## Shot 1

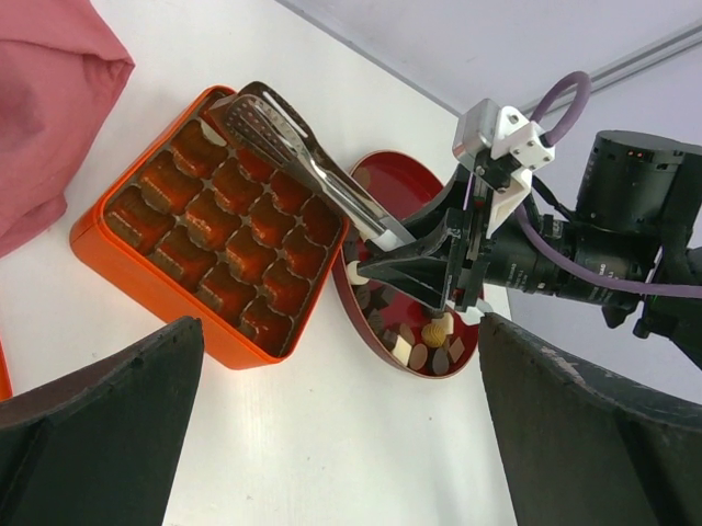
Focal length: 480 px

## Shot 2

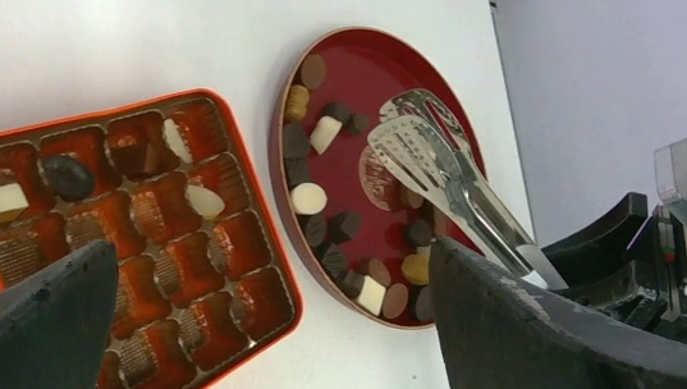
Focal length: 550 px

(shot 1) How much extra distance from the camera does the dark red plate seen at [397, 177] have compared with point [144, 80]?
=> 0.246m
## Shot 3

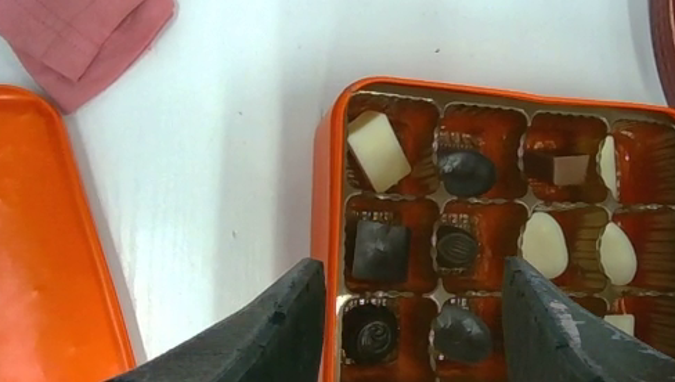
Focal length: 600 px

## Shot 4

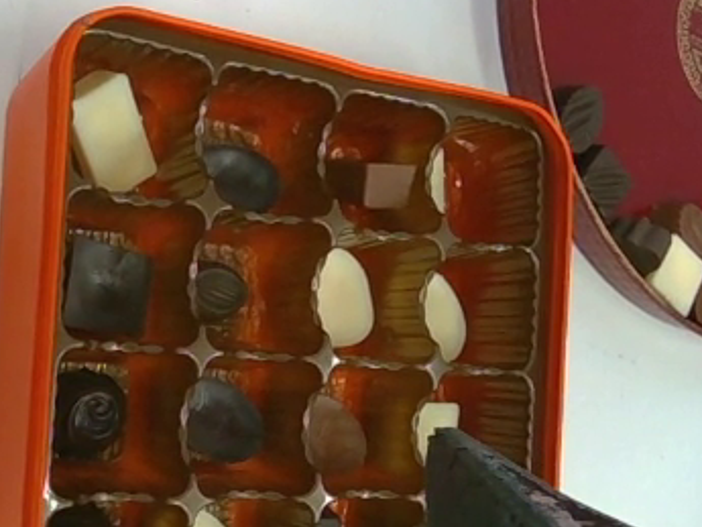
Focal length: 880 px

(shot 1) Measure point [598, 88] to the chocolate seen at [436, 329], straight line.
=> 0.572m
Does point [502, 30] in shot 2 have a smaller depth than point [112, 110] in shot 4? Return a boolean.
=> False
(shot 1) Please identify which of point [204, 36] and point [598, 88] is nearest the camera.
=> Point [204, 36]
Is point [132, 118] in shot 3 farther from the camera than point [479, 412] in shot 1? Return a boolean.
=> False
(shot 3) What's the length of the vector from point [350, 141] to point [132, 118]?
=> 0.101m
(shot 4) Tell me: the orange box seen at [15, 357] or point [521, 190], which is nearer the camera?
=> The orange box seen at [15, 357]
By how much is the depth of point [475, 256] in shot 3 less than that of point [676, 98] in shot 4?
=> 0.154m
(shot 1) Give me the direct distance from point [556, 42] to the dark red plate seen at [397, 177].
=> 0.362m
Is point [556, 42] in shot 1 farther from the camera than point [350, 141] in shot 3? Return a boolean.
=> True
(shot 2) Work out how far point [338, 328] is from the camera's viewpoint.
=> 0.490m
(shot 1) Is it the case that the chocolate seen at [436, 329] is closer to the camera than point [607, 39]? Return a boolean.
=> True
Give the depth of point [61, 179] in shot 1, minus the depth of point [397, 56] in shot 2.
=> -0.286m
